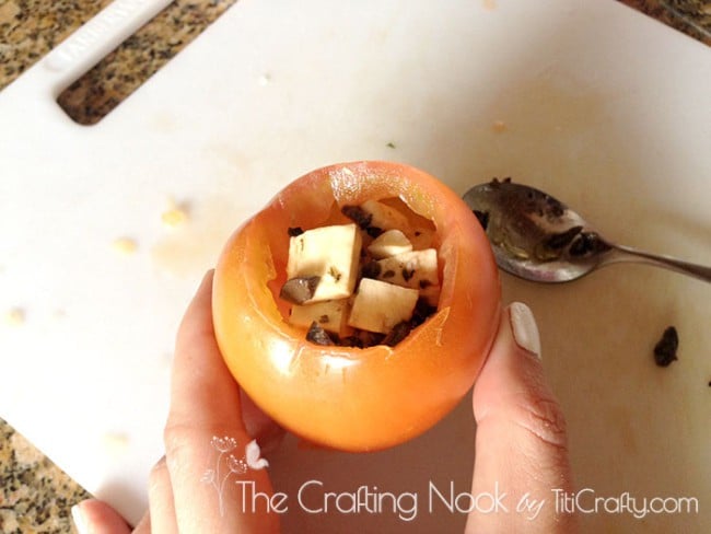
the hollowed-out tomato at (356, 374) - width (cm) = 7.1
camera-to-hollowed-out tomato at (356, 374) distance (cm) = 26.1
